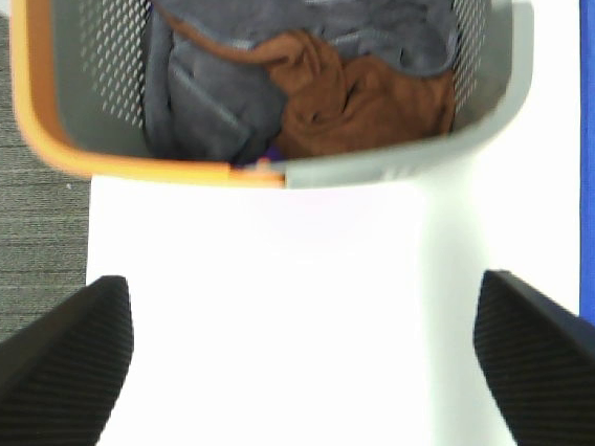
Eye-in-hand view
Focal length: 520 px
**Operator question: how far should I jog the arm left/right and up/down to center on the grey basket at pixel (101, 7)? (Unit: inches) No need to be exact. Don't use digits.**
Left: five inches, up: two inches

